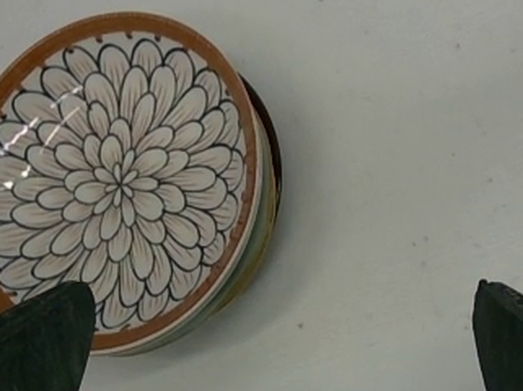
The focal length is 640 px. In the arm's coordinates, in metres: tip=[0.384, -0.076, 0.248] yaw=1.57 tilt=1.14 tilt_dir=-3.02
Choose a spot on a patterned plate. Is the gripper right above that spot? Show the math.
Patterned plate: pixel (114, 176)
Where the gripper would land: (409, 346)
Offset right in the image ≈ -0.170 m
Offset up in the image ≈ 0.105 m
Image right, in the arm's axes = (cos(yaw), sin(yaw)) = (cos(1.57), sin(1.57)) = (0.001, 1.000)
Image up, in the arm's axes = (-sin(yaw), cos(yaw)) = (-1.000, 0.001)
Move = offset right × image right + offset up × image up = -0.170 × (0.001, 1.000) + 0.105 × (-1.000, 0.001) = (-0.105, -0.170) m
New position = tip + move = (0.384, -0.076) + (-0.105, -0.170) = (0.279, -0.246) m
Distance to move = √((-0.105)² + (-0.170)²) = 0.200 m
Lined up (within 0.02 m)? 0.200 ≥ 0.02, so no
